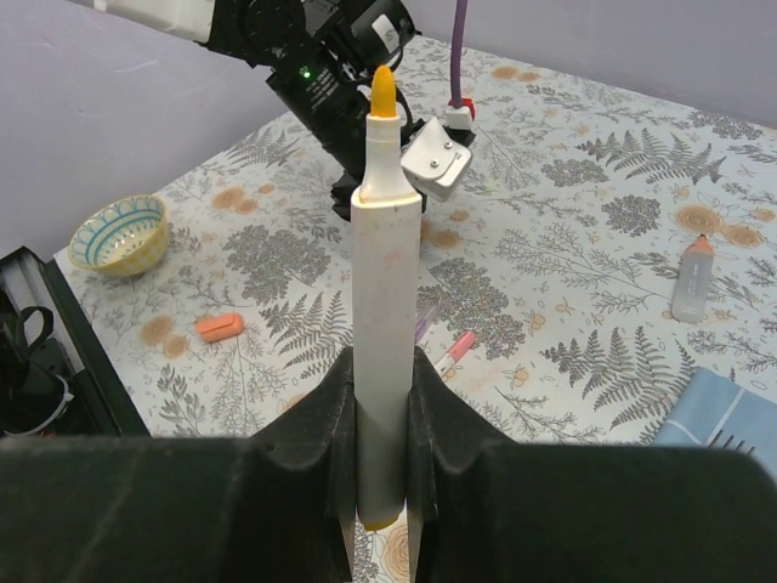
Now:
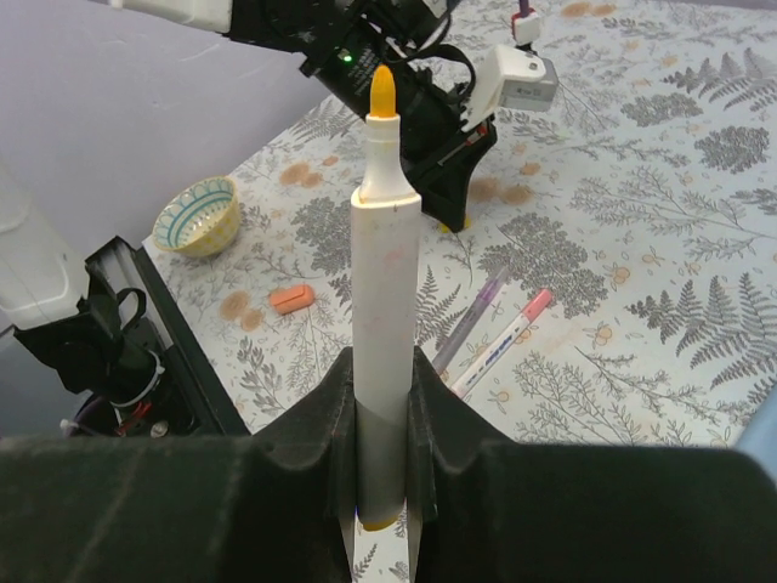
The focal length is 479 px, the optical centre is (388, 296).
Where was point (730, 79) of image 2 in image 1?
[630, 153]
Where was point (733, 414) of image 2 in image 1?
hidden
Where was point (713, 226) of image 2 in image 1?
[615, 282]
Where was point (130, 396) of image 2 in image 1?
[31, 425]
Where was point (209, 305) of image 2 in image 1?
[128, 328]
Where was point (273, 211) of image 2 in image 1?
[204, 235]
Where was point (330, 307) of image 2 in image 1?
[260, 338]
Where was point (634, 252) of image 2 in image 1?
[549, 301]
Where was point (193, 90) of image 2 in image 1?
[125, 103]
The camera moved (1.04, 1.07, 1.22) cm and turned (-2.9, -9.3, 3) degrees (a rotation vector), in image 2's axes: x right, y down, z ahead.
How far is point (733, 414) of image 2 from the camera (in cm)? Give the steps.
Match in image 1: hidden, so can't triangulate
Estimated depth: about 30.5 cm
